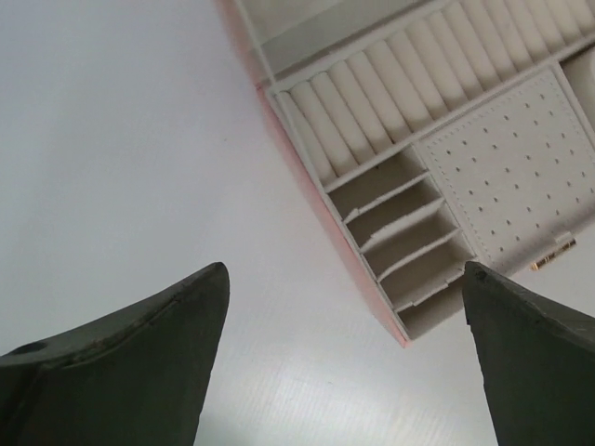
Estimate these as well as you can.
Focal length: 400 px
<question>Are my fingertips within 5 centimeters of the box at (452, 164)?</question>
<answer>No</answer>
